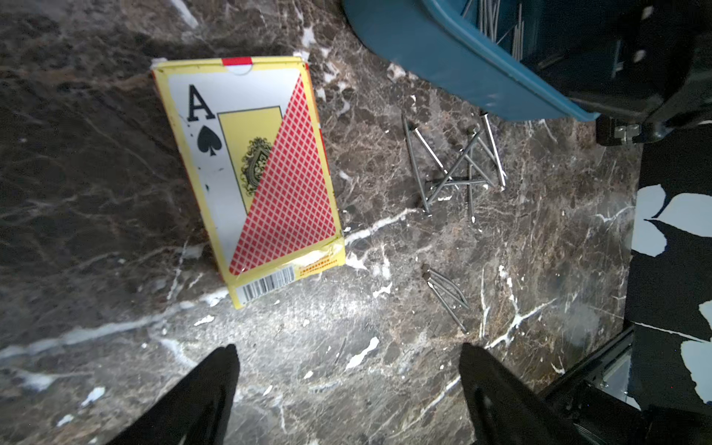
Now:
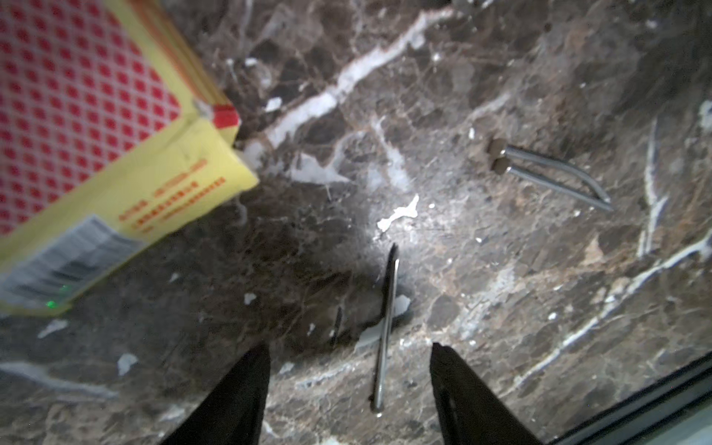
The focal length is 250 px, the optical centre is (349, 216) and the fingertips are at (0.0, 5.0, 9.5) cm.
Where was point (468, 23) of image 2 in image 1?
[420, 216]
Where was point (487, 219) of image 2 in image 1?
[417, 301]
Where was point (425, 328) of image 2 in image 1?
[382, 361]
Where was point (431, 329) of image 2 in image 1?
[385, 363]
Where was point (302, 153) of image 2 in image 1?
[352, 252]
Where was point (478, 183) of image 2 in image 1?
[416, 282]
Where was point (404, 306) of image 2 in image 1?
[375, 345]
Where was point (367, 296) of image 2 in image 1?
[359, 334]
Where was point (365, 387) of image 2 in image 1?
[344, 399]
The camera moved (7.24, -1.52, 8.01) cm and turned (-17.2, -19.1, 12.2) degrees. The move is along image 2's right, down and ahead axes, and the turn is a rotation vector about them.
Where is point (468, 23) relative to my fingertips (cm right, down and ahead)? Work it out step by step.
Same point in image 1: (420, 216)
Lens distortion: small, but non-square pixels can throw off triangulation
Estimated depth ≈ 8.2 cm
Right of the camera ≈ 3.9 cm
Down from the camera ≈ -5.9 cm
Offset = (right, down, depth) − fingertips = (3.9, -5.9, 8.2) − (0.0, 5.0, 9.5) = (3.9, -10.9, -1.3) cm
Would the fingertips close on that exact spot? no
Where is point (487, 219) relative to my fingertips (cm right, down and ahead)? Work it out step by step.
Same point in image 1: (417, 301)
Lens distortion: small
Corrected for the turn = (417, 301) rotated by (17.2, 19.1, -12.2) degrees = (524, 203)
Disparity in x = 524 − 487 = 37 px
Pixels from centre = 524 − 349 = 175 px
Depth = (focal length × move right − pixels from centre × move ahead) / disparity = (250 × 7.24 − 175 × 8.01) / 37 = (1810 − 1401.75) / 37 = 408.25 / 37 = 11.0 cm
Right of the camera = (x − centre x) × depth / focal length = (487 − 349) × 11.0 / 250 = 6.1 cm
Down from the camera = (y − centre y) × depth / focal length = (219 − 216) × 11.0 / 250 = 0.1 cm
Offset = (right, down, depth) − fingertips = (6.1, 0.1, 11.0) − (0.0, 5.0, 9.5) = (6.1, -4.9, 1.5) cm
Would the fingertips close on that exact spot? no
